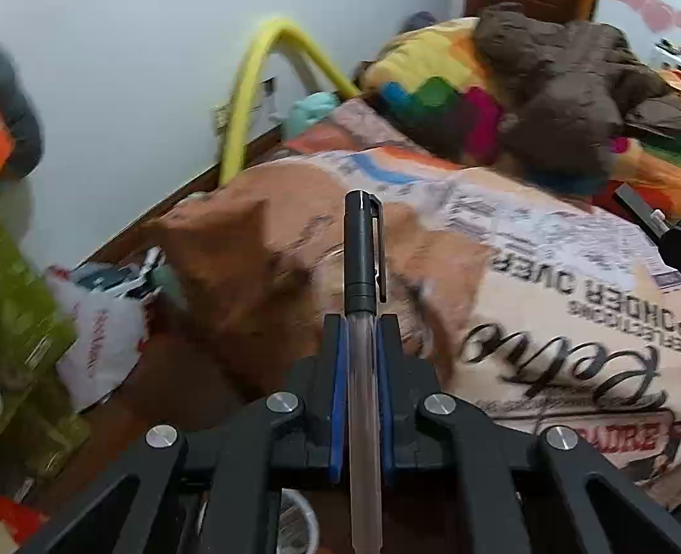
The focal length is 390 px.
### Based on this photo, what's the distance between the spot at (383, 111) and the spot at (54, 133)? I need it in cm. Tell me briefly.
82.5 cm or so.

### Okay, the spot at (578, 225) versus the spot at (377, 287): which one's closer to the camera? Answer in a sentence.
The spot at (377, 287) sits closer.

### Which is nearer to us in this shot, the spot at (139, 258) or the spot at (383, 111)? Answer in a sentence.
It's the spot at (383, 111).

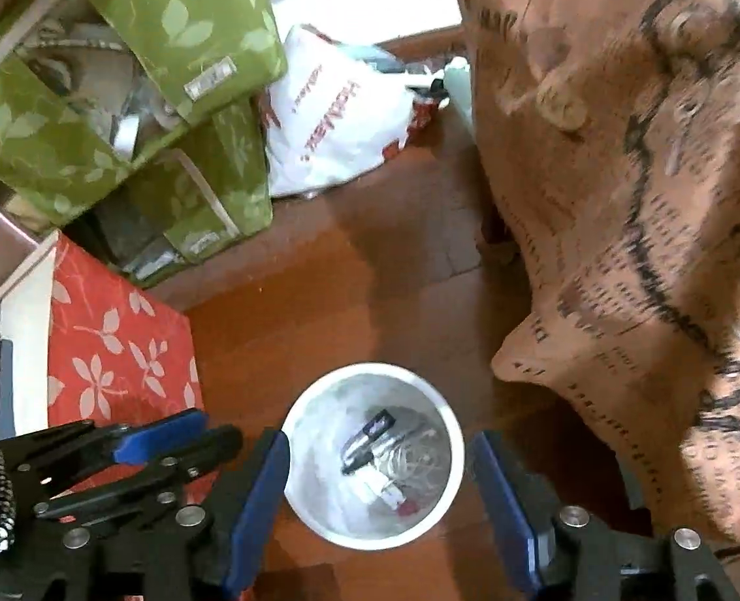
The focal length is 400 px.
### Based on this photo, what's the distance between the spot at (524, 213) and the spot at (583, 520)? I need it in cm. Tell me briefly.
28.5 cm or so.

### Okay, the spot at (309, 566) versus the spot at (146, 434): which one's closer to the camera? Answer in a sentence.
The spot at (146, 434) sits closer.

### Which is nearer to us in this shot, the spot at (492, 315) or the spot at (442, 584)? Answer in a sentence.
It's the spot at (442, 584).

